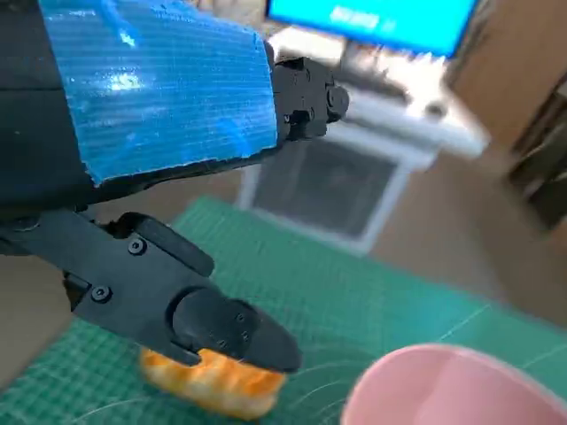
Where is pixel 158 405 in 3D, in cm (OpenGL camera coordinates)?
(-9.1, -13.9, -25.1)

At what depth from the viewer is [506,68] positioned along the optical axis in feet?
8.000

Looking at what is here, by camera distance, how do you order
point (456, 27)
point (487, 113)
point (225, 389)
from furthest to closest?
point (487, 113) > point (456, 27) > point (225, 389)

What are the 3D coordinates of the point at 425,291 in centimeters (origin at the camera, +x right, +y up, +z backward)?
(18.1, -9.8, -43.8)

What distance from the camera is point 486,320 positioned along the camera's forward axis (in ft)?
1.391

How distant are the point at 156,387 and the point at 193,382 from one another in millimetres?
45

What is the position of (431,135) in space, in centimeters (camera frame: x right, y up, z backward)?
(33.6, 17.9, -77.8)

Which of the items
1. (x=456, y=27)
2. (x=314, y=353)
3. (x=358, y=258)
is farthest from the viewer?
(x=456, y=27)

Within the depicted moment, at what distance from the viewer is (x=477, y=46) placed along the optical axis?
2426 millimetres

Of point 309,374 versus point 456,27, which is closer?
point 309,374

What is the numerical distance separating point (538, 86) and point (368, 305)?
285.1cm

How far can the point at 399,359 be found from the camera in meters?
0.224

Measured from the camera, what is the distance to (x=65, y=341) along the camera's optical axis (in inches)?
10.67

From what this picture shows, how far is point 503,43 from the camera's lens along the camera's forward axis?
93.41 inches

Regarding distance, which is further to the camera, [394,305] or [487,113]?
[487,113]

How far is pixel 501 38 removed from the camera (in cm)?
236.0

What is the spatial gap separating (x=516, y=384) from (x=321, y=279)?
212 millimetres

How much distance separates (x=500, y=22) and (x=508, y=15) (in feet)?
0.175

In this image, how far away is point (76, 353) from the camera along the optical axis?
265 millimetres

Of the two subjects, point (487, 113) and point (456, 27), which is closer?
point (456, 27)

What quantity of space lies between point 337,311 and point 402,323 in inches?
3.02

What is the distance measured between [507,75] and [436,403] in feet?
9.494

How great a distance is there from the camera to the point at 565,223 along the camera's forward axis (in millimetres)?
2139
